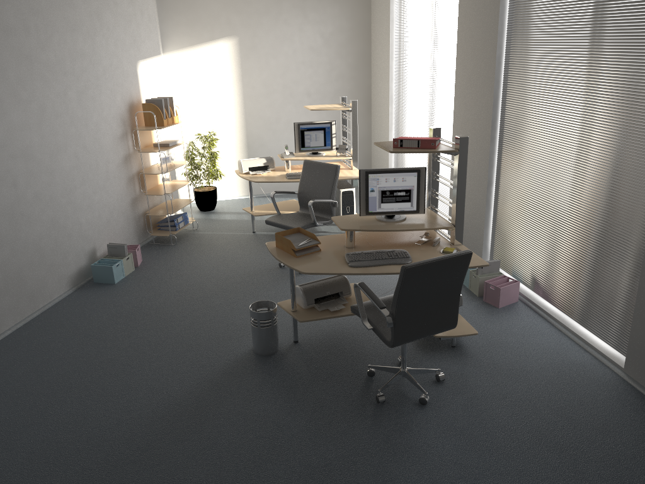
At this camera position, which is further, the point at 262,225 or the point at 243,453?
the point at 262,225

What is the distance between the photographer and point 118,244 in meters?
5.84

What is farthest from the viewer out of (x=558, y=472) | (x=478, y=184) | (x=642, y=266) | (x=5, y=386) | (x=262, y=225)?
(x=262, y=225)

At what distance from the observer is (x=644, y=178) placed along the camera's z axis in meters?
3.59

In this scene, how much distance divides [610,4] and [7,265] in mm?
5008

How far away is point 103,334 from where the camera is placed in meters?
4.68

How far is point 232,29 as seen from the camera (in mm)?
7771

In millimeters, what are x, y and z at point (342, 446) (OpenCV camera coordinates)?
(117, 1209, 3304)

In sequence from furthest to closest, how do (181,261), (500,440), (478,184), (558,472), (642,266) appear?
(181,261) > (478,184) > (642,266) > (500,440) > (558,472)

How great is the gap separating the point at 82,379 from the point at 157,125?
10.9ft

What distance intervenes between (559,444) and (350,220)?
2159 mm

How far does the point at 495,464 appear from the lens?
123 inches

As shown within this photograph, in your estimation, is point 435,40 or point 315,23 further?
point 315,23

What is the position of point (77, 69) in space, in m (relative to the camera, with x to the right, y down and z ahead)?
(-2.39, -1.68, 5.45)

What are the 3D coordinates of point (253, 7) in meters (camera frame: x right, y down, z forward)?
(-0.96, -3.25, 7.75)

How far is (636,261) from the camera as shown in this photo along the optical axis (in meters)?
3.74

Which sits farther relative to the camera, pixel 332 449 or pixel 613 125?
pixel 613 125

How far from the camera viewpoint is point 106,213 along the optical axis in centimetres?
601

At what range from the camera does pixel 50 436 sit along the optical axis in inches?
137

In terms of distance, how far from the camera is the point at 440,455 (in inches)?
126

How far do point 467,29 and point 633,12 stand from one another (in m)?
2.10

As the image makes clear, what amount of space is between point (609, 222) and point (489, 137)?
164 centimetres

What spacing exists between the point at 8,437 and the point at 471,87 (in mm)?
4835
